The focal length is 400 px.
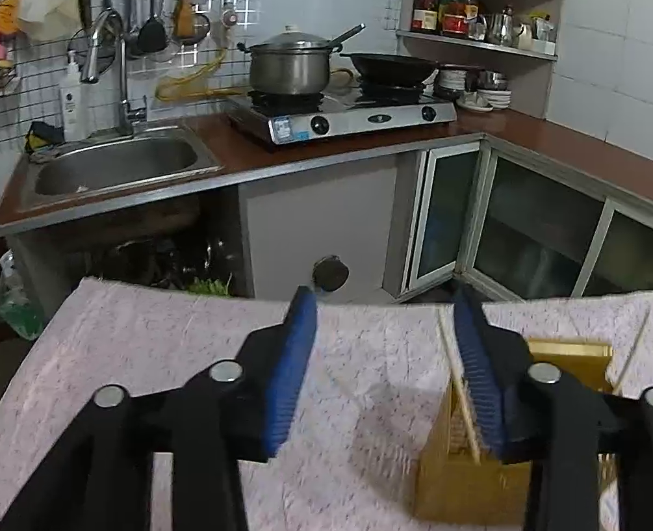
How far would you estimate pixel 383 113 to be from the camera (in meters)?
1.13

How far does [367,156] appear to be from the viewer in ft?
3.52

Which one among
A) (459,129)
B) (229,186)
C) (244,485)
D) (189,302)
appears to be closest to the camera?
(244,485)

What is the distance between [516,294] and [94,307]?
1444mm

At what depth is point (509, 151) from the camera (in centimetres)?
124.8

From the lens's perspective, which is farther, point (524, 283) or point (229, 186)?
point (524, 283)

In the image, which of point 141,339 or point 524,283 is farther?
point 524,283

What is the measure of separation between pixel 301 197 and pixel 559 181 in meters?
0.82

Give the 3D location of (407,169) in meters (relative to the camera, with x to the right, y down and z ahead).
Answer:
(0.259, -0.310, 1.252)

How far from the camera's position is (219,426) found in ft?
0.23

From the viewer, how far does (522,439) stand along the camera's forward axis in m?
0.06

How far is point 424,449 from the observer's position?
0.33 m

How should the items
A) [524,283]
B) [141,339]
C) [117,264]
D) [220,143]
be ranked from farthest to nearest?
[524,283]
[117,264]
[220,143]
[141,339]

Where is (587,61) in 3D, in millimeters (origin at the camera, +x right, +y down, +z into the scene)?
(1127, -862, 1308)

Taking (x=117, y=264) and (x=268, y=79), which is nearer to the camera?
(x=268, y=79)

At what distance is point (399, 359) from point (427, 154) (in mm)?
908

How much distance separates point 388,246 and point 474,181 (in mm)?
412

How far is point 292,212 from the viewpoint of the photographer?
1.10 metres

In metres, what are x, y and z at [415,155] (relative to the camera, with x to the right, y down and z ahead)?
(0.279, -0.344, 1.208)

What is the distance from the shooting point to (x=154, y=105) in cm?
116.4

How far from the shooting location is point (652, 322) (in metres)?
0.48

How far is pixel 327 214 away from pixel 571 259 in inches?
33.28

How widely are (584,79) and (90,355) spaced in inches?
75.76
